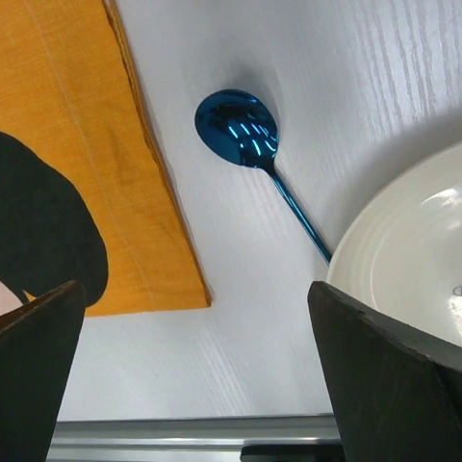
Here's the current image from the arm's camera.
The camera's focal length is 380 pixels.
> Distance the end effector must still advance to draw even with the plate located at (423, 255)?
53 mm
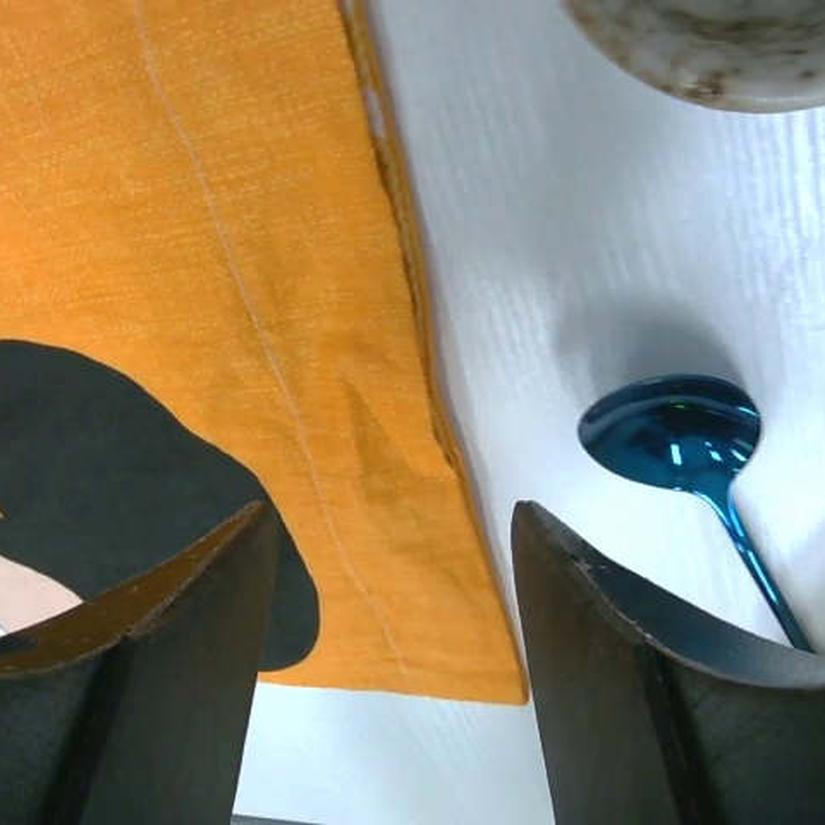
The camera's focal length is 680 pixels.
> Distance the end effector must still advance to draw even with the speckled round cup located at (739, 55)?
22 mm
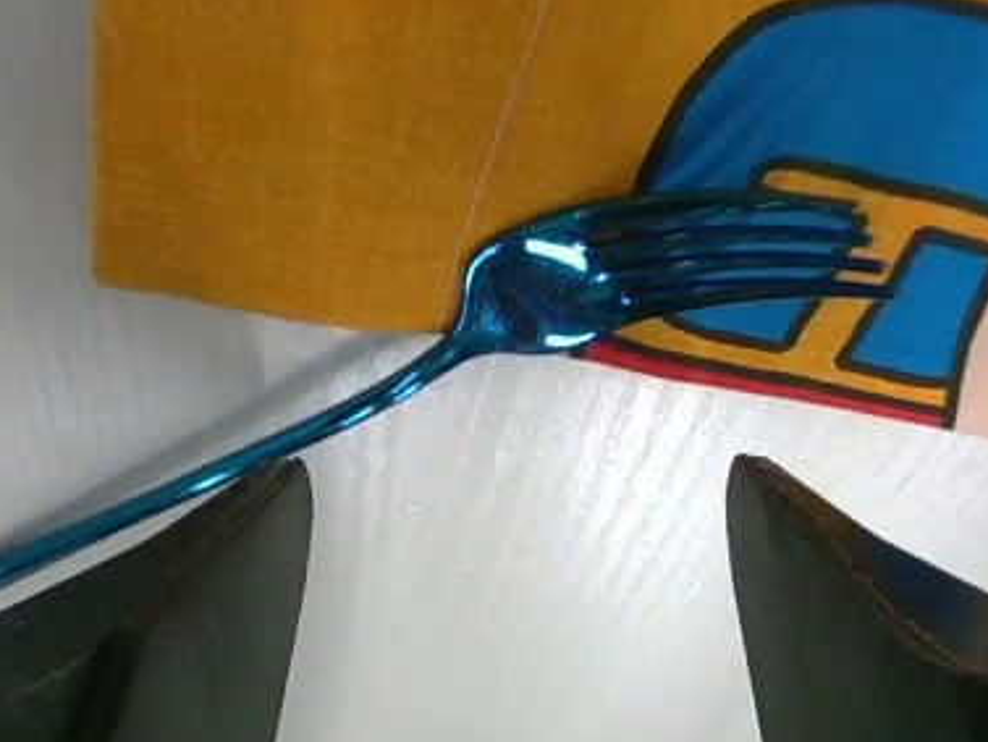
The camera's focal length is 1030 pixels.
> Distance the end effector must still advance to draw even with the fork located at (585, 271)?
19 mm
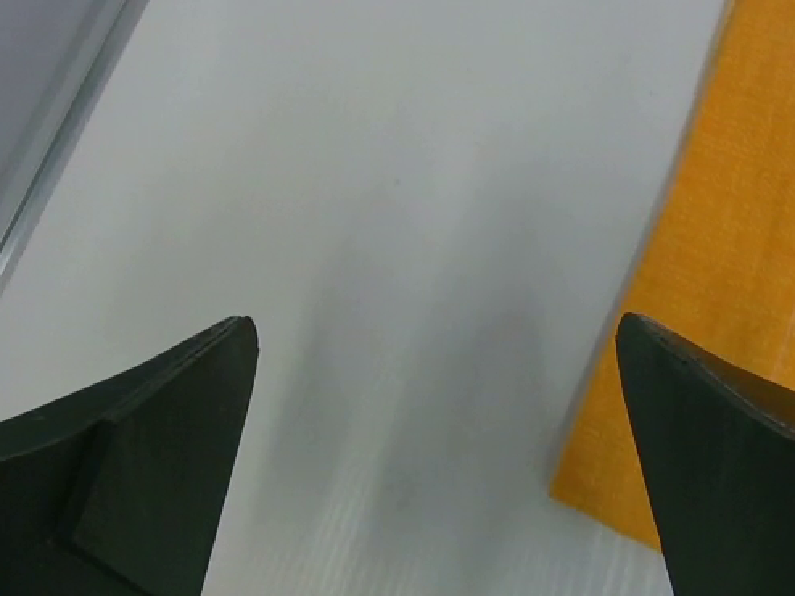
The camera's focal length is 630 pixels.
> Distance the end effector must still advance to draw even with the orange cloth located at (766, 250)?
47 mm
